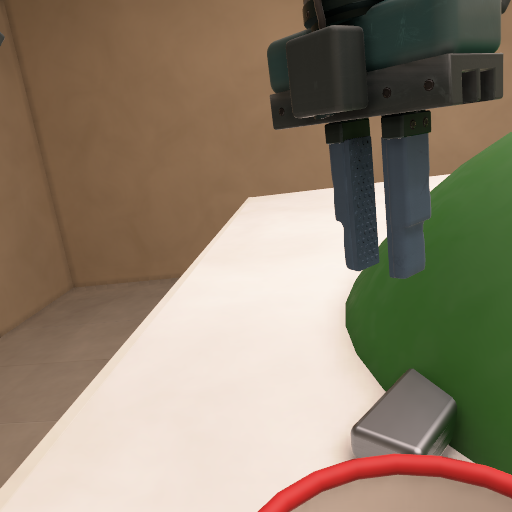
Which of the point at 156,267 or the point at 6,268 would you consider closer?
the point at 6,268

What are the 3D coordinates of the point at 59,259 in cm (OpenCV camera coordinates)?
(-149.0, 2.7, 349.5)

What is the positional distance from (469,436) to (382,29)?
0.248m

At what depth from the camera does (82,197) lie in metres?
3.445

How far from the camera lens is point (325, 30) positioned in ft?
0.650

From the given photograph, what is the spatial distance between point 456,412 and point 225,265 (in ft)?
1.791

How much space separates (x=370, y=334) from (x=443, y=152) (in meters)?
2.991

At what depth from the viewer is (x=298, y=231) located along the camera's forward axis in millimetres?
1004

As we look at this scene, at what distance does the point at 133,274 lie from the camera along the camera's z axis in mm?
3567

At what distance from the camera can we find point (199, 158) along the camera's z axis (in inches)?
128.85

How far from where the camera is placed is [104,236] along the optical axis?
138.14 inches

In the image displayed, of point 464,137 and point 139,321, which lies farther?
point 464,137

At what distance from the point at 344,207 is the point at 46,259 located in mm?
3445

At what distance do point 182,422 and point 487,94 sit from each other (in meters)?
0.310

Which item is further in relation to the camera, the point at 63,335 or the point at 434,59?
the point at 63,335

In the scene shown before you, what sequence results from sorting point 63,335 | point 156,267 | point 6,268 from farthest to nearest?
point 156,267, point 6,268, point 63,335

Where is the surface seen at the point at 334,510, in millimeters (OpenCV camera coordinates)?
(24, 79, 143)

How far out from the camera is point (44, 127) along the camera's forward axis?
3.334 metres

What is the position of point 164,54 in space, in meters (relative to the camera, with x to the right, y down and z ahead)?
(-0.618, -1.360, 3.111)

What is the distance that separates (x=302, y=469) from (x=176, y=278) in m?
3.282

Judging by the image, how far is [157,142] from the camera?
3275 mm

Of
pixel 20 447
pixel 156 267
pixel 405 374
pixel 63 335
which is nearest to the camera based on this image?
pixel 405 374

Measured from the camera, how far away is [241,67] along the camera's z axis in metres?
3.081
